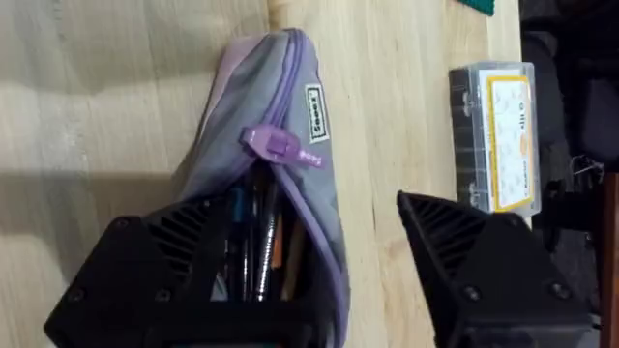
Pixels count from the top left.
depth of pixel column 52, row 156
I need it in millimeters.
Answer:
206 mm
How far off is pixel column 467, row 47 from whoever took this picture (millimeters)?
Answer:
434 mm
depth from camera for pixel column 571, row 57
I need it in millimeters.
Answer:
1658 mm
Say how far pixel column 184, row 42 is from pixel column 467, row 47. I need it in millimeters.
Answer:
342 mm
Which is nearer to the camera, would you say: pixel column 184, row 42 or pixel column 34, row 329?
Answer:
pixel column 34, row 329
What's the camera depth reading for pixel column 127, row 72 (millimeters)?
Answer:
227 mm
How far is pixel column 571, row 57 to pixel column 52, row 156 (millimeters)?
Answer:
2055 mm
